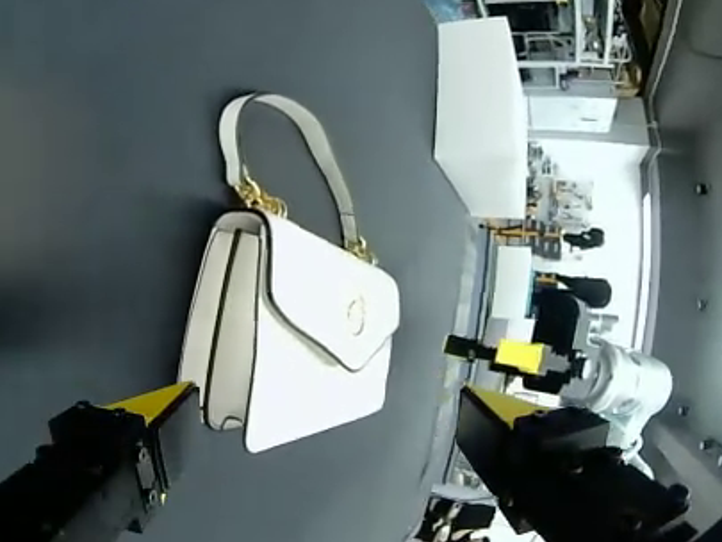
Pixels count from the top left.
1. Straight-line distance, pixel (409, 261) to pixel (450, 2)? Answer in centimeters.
331
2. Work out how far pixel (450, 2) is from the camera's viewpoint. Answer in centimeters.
271
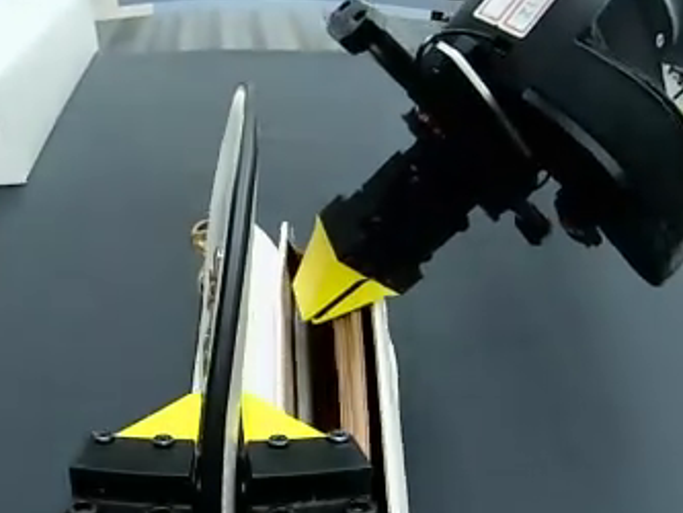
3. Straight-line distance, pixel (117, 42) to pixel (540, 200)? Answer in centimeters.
76
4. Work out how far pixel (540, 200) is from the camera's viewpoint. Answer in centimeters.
54
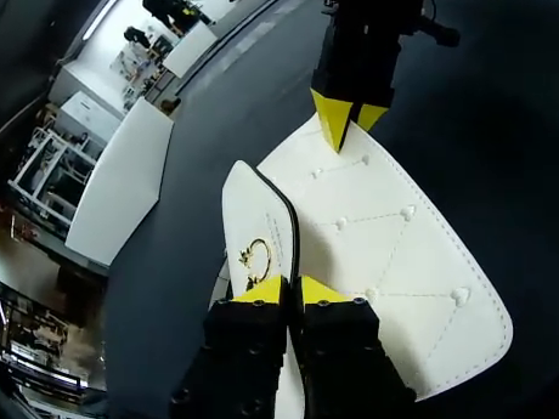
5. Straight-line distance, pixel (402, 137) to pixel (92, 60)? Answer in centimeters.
592
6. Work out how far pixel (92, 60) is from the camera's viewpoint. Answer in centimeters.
353
